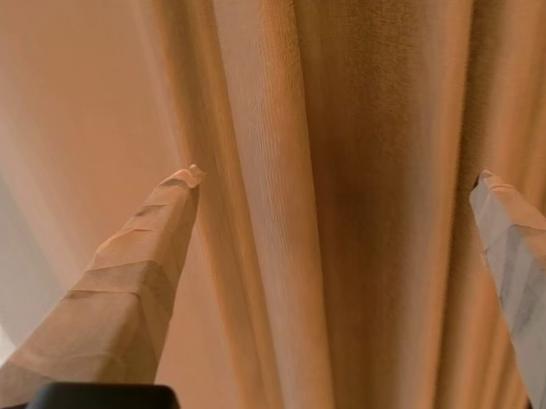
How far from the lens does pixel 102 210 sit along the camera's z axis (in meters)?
0.425

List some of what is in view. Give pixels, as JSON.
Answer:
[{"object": "thick folds", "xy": [365, 97]}]

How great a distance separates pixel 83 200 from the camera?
0.421 m

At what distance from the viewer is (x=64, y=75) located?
1.180 feet

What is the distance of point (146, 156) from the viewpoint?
1.288 ft
